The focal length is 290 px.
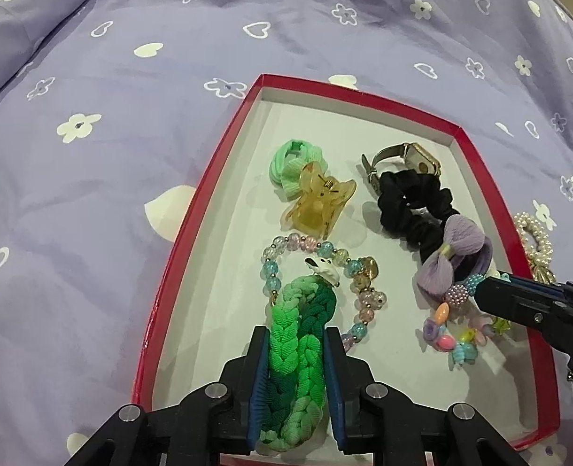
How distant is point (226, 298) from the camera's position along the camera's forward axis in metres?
0.14

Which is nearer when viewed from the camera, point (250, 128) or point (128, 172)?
point (128, 172)

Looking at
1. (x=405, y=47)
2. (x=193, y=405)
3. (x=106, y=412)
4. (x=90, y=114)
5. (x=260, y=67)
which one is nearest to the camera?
(x=193, y=405)

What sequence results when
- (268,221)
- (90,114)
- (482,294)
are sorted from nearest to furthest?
(482,294) → (268,221) → (90,114)

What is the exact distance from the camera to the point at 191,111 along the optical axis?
22.2 cm

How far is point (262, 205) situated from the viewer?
178 millimetres

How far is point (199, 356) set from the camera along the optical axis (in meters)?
0.12

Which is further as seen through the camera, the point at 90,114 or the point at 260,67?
the point at 260,67

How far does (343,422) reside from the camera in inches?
2.54

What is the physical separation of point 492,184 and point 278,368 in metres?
0.22

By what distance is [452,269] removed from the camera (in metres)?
0.14

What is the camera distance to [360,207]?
0.624 feet

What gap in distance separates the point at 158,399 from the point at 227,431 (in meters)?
0.06

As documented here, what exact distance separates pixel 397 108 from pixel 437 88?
138mm

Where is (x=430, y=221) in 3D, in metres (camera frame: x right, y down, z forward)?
(0.093, -0.009, 0.172)

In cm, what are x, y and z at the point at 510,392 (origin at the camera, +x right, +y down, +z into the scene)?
(13.6, 9.3, 11.6)

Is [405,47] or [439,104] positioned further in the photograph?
[405,47]

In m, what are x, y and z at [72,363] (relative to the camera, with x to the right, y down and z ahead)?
(-0.102, 0.057, 0.099)

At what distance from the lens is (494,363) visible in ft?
0.42

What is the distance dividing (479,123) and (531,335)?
11.55 inches

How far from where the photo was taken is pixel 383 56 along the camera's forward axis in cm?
33.4

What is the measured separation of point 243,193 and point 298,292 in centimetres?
8.2

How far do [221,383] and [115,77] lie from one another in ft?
1.04
